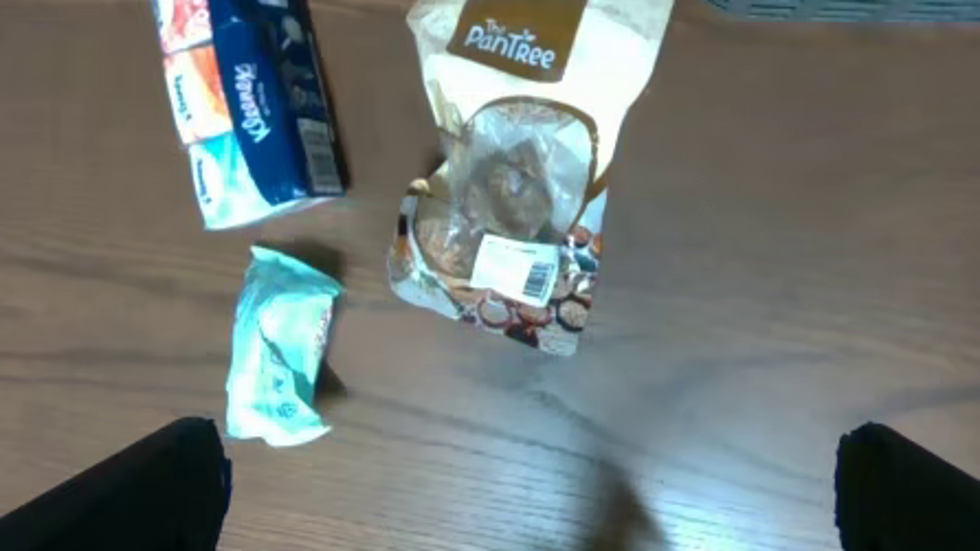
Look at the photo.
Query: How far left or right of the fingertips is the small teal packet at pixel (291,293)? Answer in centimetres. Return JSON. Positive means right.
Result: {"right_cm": -14.1}
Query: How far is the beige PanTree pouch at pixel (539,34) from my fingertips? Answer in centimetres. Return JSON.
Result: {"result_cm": 32.1}
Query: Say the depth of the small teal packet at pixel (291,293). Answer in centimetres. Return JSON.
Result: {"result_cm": 42.4}
